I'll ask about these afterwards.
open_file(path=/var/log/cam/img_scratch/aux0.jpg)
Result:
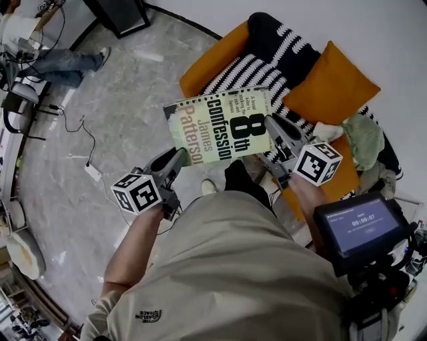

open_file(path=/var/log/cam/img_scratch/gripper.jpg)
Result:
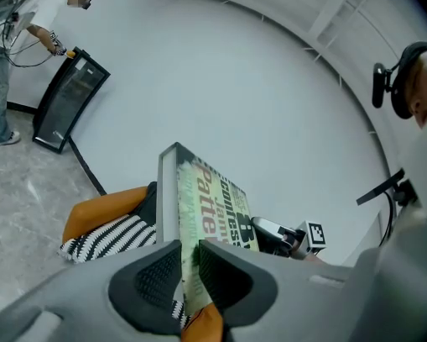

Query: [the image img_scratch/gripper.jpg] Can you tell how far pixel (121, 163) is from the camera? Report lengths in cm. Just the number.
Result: 95.7
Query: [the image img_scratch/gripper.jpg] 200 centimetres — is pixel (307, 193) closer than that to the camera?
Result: Yes.
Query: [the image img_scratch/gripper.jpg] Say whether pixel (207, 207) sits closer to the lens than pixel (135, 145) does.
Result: Yes.
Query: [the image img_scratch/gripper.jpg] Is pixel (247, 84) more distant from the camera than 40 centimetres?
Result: Yes.
